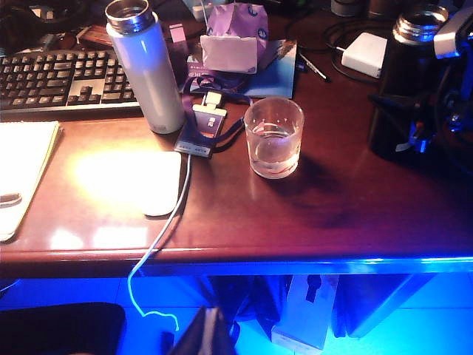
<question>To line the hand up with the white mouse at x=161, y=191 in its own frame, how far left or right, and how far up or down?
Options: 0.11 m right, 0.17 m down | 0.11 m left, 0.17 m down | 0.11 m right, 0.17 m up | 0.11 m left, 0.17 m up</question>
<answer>0.11 m left, 0.17 m down</answer>
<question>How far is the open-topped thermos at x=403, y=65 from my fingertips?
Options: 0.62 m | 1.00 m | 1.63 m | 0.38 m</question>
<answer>0.38 m</answer>
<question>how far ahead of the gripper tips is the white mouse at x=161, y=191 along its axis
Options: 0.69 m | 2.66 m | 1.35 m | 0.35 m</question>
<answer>0.35 m</answer>
